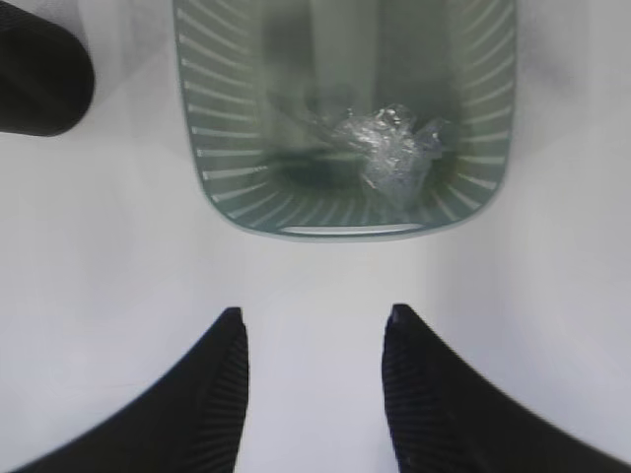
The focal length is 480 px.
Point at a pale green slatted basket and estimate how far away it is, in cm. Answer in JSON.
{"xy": [201, 148], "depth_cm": 24.4}
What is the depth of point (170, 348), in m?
0.348
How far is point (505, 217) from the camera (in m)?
0.300
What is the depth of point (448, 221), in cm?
22.3
